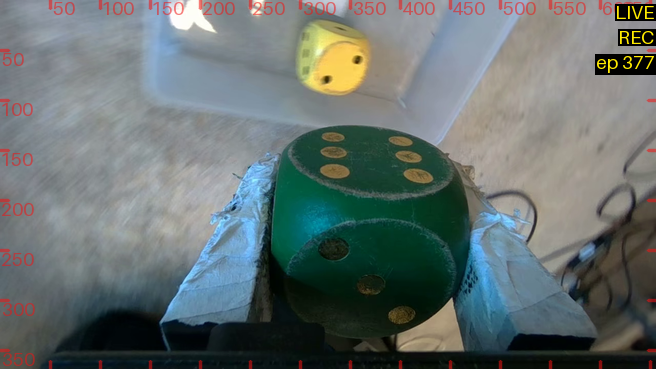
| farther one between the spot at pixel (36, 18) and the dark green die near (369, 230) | spot at pixel (36, 18) |
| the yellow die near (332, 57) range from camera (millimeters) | 271 |
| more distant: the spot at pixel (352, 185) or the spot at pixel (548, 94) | spot at pixel (548, 94) |
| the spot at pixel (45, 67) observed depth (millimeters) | 256 |
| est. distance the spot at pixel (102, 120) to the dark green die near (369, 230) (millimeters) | 311 |
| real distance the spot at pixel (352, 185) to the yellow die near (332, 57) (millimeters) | 215 |
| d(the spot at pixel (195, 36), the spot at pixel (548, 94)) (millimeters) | 466 |
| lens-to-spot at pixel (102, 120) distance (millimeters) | 295 |
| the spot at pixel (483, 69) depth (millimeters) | 297 |
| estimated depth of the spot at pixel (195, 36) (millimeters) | 275 |
